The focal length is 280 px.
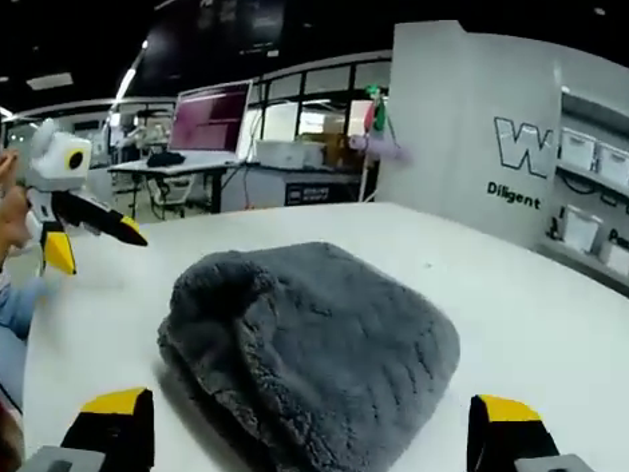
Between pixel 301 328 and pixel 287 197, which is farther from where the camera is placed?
pixel 287 197

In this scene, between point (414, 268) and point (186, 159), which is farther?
point (186, 159)

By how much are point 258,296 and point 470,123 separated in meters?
2.793

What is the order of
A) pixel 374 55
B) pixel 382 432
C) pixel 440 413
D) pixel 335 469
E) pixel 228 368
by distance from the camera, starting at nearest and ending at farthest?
1. pixel 335 469
2. pixel 382 432
3. pixel 228 368
4. pixel 440 413
5. pixel 374 55

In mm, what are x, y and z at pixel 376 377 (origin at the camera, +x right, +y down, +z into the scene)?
(32, 71, 129)

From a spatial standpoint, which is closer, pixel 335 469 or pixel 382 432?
pixel 335 469

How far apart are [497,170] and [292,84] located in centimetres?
377.6

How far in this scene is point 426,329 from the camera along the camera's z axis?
0.568ft

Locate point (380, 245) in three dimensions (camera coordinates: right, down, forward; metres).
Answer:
(0.139, 0.018, 0.584)

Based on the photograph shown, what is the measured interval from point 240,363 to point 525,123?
2859 mm

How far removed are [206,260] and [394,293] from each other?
137 millimetres

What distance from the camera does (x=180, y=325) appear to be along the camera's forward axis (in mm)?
153

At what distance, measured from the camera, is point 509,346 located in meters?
0.259

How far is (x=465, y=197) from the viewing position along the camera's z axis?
2.405 m

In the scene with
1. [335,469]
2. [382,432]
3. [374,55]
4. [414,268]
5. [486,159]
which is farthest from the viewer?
[374,55]

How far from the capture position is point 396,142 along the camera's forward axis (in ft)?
8.715

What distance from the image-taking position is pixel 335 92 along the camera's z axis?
3974mm

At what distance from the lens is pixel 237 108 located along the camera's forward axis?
74.3cm

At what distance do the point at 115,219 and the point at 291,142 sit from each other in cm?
225.9

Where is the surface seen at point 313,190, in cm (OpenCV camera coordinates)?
(-0.4, -41.0, 252.8)

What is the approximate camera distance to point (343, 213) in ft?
2.829

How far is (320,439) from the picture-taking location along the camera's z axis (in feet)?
0.293

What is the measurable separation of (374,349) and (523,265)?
2.240ft
